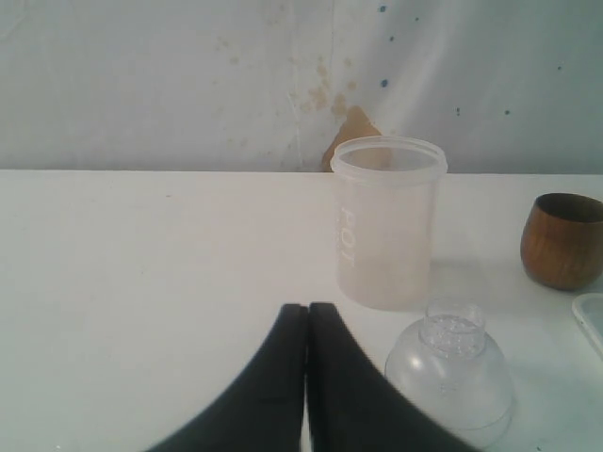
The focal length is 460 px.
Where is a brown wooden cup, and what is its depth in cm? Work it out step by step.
Pixel: (563, 241)
Opposite edges: (561, 193), (561, 290)
Span in pixels = 290 − 193 = 97 px
Physical span ≈ 9.1 cm
Distance = focal length × physical span / span in pixels = 460 × 9.1 / 97 = 43.2 cm
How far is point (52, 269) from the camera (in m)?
0.486
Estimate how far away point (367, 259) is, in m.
0.394
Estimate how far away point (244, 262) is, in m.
0.492
